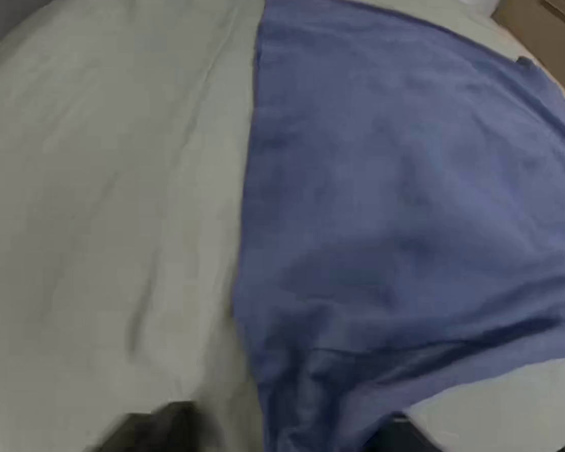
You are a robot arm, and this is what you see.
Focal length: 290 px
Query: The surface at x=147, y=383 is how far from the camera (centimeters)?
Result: Approx. 10.6 cm.
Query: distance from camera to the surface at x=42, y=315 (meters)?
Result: Approx. 0.112 m.
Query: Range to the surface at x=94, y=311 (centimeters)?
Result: Approx. 11.7 cm.
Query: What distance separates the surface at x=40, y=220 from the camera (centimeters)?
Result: Approx. 13.1 cm.
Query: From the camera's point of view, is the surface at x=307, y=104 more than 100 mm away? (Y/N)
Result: Y.
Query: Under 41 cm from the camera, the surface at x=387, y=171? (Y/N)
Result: Y.
